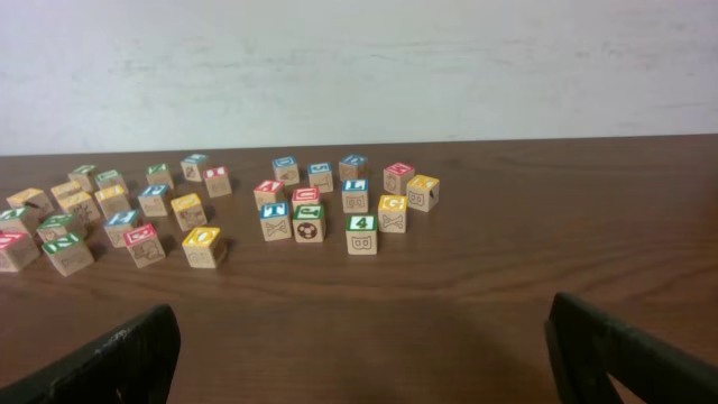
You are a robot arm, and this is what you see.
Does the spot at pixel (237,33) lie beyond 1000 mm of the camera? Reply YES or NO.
NO
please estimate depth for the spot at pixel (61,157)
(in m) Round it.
It's roughly 0.66 m from the lens.
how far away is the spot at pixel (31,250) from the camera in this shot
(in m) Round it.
0.40 m.
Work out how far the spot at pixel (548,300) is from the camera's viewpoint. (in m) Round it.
Maybe 0.31 m.
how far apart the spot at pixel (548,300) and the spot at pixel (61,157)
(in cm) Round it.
Best guess: 80 cm.
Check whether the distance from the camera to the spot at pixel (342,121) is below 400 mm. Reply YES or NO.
NO
